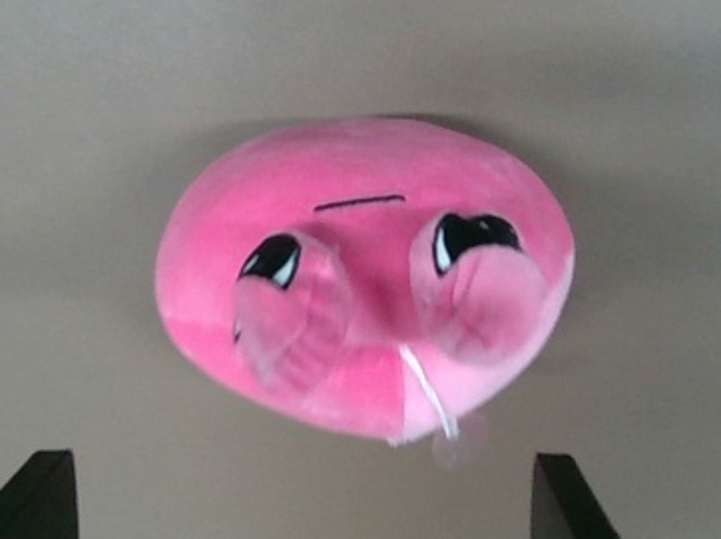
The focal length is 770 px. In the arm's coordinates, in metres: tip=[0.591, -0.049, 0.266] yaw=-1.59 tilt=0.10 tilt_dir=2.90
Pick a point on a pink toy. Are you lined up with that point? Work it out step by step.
Pink toy: pixel (367, 273)
Spot straight below the gripper: (329, 331)
Gap right in the picture ≈ 0.013 m
Gap up in the picture ≈ 0.014 m
Picture right, in the arm's axes = (cos(yaw), sin(yaw)) = (cos(-1.59), sin(-1.59)) = (-0.019, -1.000)
Picture up, in the arm's axes = (-sin(yaw), cos(yaw)) = (1.000, -0.019)
Move = gap right * picture right + gap up * picture up = 0.013 * (-0.019, -1.000) + 0.014 * (1.000, -0.019) = (0.014, -0.013) m
Target = tip + move = (0.591, -0.049) + (0.014, -0.013) = (0.605, -0.062) m
Length of the move = sqrt(0.014^2 + (-0.013)^2) = 0.019 m
Lined up (within 0.02 m)? 0.019 < 0.02, so yes
